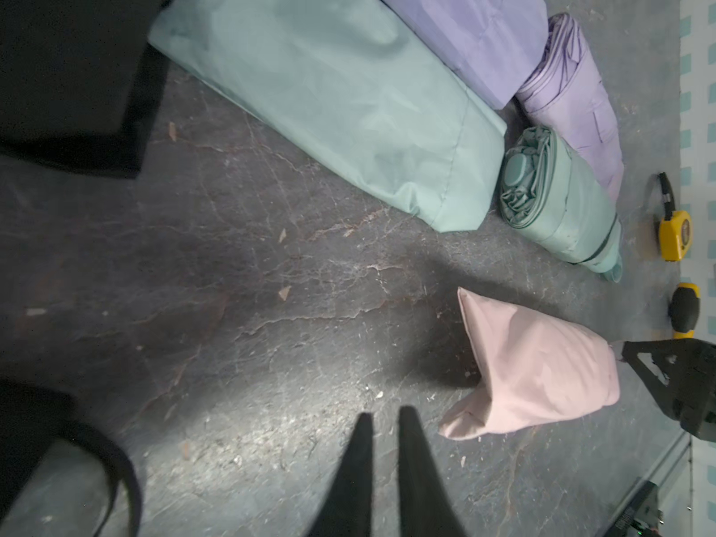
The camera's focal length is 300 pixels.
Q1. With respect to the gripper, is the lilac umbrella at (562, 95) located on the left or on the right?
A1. right

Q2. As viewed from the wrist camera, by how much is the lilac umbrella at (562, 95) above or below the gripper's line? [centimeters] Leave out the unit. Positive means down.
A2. -9.0

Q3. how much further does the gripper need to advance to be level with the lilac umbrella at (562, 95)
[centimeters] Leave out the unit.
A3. 17.7

